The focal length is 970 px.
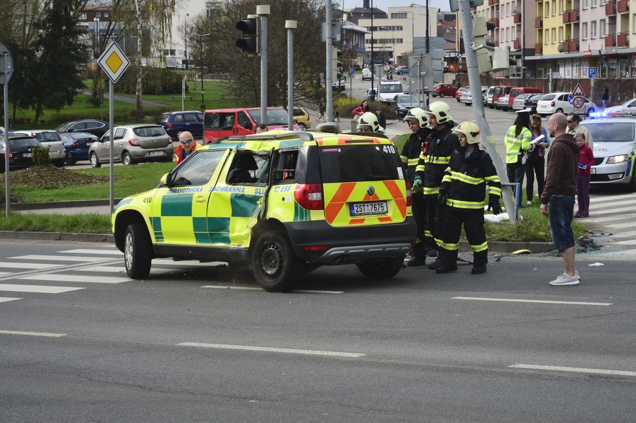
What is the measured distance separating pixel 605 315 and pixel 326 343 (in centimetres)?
271

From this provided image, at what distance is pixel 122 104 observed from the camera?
7719cm

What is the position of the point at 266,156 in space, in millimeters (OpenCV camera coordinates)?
(-595, -628, 11109)

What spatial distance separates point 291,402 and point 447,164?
6424mm

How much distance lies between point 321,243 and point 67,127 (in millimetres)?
43405

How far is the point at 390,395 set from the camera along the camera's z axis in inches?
249

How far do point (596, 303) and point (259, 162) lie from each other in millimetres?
4068

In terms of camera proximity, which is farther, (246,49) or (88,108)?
(88,108)

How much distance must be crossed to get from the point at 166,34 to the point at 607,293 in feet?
185

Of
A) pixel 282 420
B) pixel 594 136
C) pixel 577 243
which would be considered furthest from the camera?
pixel 594 136

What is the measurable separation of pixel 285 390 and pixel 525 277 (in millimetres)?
5652

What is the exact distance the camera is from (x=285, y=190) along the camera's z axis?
421 inches

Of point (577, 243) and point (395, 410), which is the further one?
point (577, 243)

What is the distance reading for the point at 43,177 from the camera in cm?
2938

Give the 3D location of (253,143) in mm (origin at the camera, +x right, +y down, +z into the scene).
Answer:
(-763, -798, 11398)

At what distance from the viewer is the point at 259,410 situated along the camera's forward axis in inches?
238

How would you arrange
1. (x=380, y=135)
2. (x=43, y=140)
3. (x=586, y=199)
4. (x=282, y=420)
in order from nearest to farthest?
(x=282, y=420), (x=380, y=135), (x=586, y=199), (x=43, y=140)

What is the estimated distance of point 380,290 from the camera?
35.9 ft

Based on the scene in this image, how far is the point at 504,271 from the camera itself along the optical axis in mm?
12055

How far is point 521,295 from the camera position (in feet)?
33.4

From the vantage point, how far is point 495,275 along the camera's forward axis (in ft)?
38.5

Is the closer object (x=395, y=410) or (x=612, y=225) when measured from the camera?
(x=395, y=410)

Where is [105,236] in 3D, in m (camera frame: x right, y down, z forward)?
(-3.82, 0.46, 17.34)
